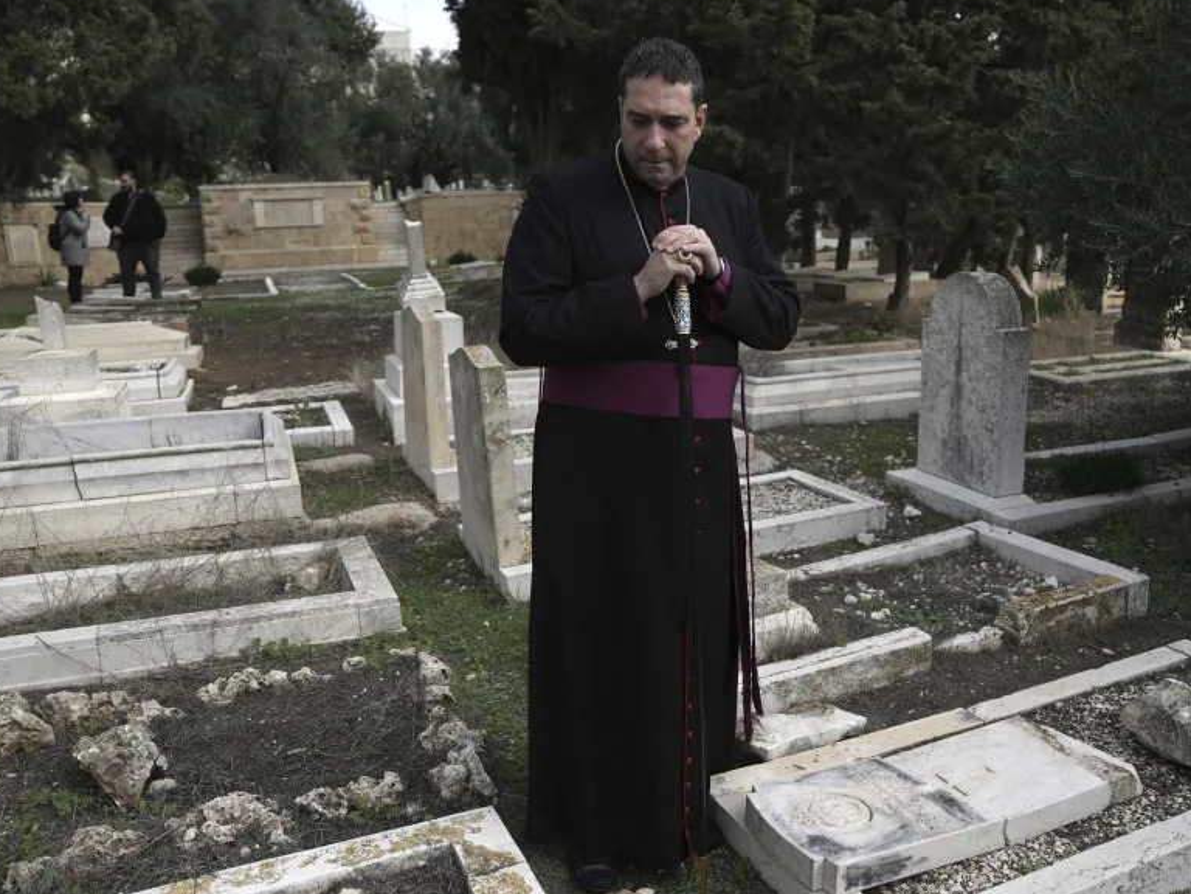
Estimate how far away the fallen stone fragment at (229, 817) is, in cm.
324.4
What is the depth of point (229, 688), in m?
4.178
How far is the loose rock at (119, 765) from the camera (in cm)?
340.2
